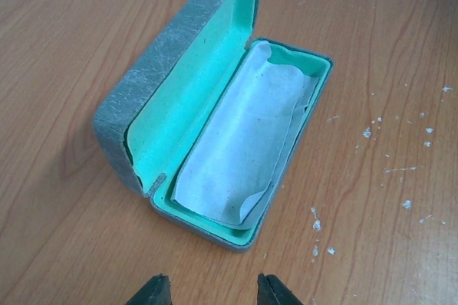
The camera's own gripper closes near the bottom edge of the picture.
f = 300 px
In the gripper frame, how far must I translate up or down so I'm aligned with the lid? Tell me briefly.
Roughly 3 cm up.

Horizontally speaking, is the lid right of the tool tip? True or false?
false

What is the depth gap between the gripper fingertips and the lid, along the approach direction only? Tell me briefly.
Around 10 cm forward.

